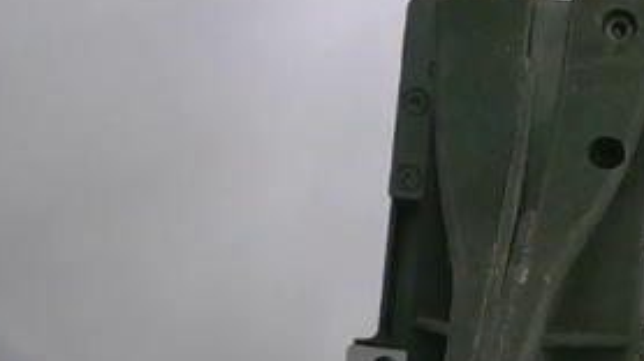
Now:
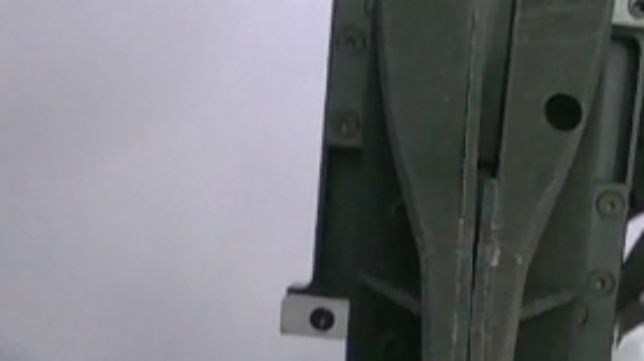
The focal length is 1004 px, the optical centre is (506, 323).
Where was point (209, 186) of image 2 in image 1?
[258, 221]
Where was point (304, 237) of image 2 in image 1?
[354, 272]
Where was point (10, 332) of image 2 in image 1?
out of view
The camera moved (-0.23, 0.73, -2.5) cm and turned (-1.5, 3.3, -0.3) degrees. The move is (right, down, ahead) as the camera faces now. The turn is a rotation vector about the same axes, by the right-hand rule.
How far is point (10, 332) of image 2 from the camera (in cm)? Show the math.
Same point in image 1: out of view, so can't triangulate
Estimated depth: about 85.7 cm
